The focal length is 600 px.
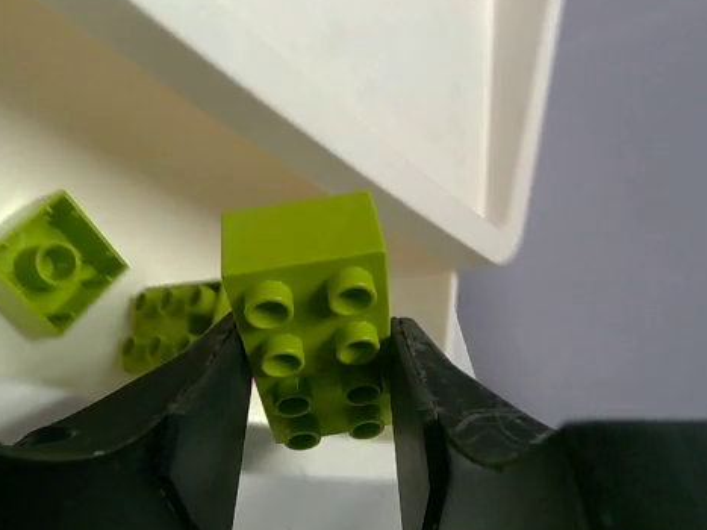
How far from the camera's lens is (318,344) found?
12.8cm

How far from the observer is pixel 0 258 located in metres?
0.164

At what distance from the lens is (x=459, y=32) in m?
0.273

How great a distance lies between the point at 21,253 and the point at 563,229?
621 mm

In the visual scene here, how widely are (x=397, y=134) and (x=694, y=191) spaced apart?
19.80 inches

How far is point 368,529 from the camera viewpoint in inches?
21.73

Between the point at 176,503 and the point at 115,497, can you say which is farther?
the point at 176,503

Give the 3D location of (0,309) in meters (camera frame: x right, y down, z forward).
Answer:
(-0.105, 0.013, 0.174)

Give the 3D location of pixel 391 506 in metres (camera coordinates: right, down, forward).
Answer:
(0.037, 0.237, 0.584)

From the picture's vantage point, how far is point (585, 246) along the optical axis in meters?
0.682

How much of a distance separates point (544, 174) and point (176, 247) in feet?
1.768

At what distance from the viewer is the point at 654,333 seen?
0.677 metres

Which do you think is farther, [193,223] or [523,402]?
[523,402]

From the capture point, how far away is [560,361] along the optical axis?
0.751 meters

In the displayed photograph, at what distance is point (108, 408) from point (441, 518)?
50 millimetres

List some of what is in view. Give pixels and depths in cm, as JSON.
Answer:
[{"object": "yellow-green studded brick", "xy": [309, 296], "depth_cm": 11.9}]

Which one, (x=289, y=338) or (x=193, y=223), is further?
(x=193, y=223)

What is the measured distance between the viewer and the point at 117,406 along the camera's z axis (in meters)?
0.087
